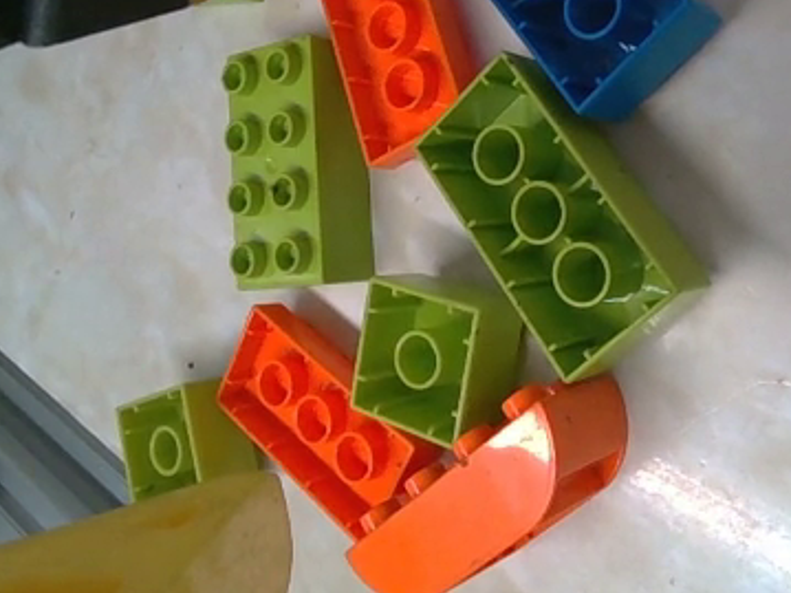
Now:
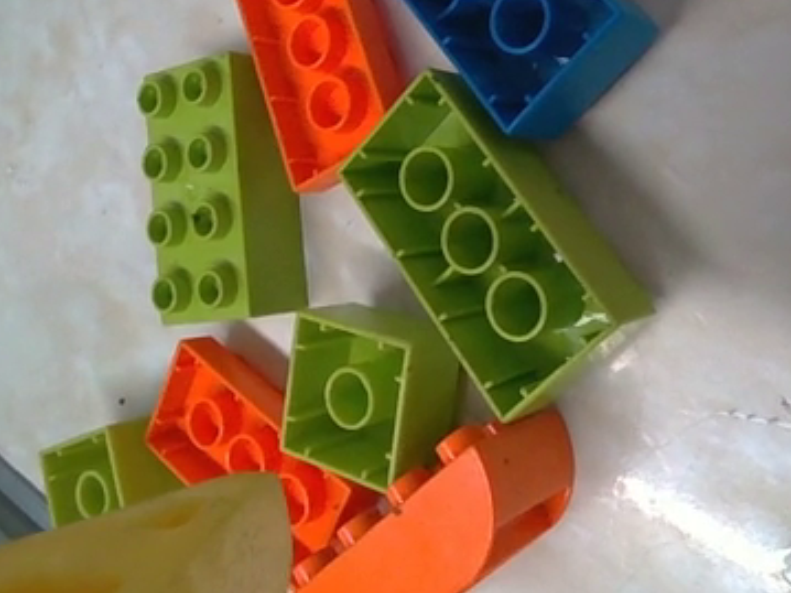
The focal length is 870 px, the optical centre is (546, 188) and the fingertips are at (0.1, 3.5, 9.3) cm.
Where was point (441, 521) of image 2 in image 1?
[506, 472]
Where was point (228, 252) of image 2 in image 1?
[304, 222]
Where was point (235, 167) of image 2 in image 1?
[313, 142]
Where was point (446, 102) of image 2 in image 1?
[519, 83]
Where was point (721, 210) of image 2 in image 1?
[775, 190]
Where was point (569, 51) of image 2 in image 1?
[637, 39]
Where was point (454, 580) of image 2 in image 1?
[516, 528]
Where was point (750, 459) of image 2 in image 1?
out of view
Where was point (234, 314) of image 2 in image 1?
[307, 281]
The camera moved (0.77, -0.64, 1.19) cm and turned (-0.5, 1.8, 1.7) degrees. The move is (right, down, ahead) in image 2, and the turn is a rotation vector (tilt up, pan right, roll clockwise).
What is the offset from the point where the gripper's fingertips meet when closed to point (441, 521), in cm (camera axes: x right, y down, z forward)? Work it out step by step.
In image 1: (506, 472)
Lens distortion: small
Corrected for the turn = (506, 472) rotated by (0.5, -1.8, -1.7) degrees = (487, 466)
Shift in y = 466 - 521 = -55 px
Pixels from centre = 466 - 188 = 278 px
Depth = (focal length * move down - pixels from centre * move ahead) / shift = (870 * (-0.64) - 278 * 1.19) / (-55) = (-556.8 - 330.82) / (-55) = -887.62 / (-55) = 16.1 cm
Right of the camera = (x - centre x) * depth / focal length = (441 - 546) * 16.1 / 870 = -1.9 cm
Down from the camera = (y - centre y) * depth / focal length = (521 - 188) * 16.1 / 870 = 6.2 cm
From the fingertips = (right, down, depth) - fingertips = (-1.9, 6.2, 16.1) - (0.1, 3.5, 9.3) = (-2.0, 2.7, 6.8) cm
Is that point where the fingertips would close? no
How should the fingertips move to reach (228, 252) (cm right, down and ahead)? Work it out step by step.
In image 1: (304, 222)
Lens distortion: small
Corrected for the turn = (304, 222) rotated by (0.5, -1.8, -1.7) degrees = (275, 222)
Shift in x = 275 - 228 = 47 px
Pixels from centre = 275 - 546 = -271 px
Depth = (focal length * move right - pixels from centre * move ahead) / shift = (870 * 0.77 - (-271) * 1.19) / 47 = (669.9 - (-322.49)) / 47 = 992.39 / 47 = 21.1 cm
Right of the camera = (x - centre x) * depth / focal length = (228 - 546) * 21.1 / 870 = -7.7 cm
Down from the camera = (y - centre y) * depth / focal length = (252 - 188) * 21.1 / 870 = 1.6 cm
From the fingertips = (right, down, depth) - fingertips = (-7.7, 1.6, 21.1) - (0.1, 3.5, 9.3) = (-7.8, -1.9, 11.8) cm
Is that point where the fingertips would close? no
